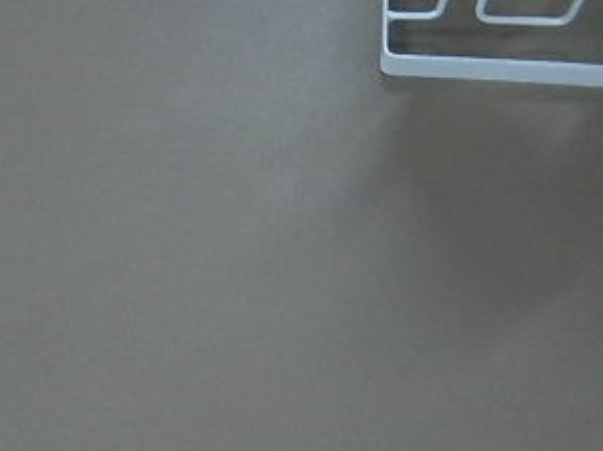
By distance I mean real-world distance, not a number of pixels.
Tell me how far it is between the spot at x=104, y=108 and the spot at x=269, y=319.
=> Approximately 12.9cm.
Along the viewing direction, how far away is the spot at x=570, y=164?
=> It's about 44.7cm away.
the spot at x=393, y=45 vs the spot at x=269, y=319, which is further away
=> The spot at x=393, y=45, by depth.
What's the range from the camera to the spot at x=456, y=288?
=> The spot at x=456, y=288 sits about 41.9cm away.
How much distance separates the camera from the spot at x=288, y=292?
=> Approximately 41.3cm.
